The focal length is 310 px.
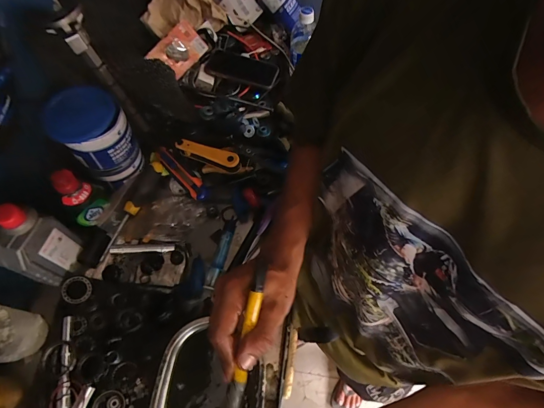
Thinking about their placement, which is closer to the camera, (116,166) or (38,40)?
(38,40)

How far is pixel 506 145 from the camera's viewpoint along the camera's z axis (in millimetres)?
163

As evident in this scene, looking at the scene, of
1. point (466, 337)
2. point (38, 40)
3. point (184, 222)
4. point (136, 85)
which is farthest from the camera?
point (184, 222)

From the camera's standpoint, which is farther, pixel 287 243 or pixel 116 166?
pixel 116 166

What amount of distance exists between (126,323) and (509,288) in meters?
0.511

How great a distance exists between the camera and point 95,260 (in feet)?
1.734

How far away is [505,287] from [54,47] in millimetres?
556

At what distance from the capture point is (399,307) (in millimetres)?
295

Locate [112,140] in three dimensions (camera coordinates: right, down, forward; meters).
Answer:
(-0.243, -0.097, 0.472)

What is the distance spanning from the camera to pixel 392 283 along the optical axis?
10.94 inches

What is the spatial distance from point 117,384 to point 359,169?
1.532 ft

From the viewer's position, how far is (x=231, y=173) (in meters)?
0.597

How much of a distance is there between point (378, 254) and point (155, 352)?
403 millimetres

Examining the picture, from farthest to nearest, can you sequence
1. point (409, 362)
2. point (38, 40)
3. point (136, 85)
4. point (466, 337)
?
point (136, 85) → point (38, 40) → point (409, 362) → point (466, 337)

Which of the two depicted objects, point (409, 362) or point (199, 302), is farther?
point (199, 302)

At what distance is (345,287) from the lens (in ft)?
1.139

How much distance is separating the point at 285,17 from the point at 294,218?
0.555 metres

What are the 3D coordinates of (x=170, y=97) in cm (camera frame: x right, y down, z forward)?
(-17.8, -18.7, 54.2)

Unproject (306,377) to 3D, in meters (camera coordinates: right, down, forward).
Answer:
(0.135, 0.691, 1.228)

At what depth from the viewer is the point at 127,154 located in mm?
517

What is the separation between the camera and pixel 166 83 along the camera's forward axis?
0.544 metres

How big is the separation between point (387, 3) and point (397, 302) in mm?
246

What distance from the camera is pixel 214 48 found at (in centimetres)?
69.7
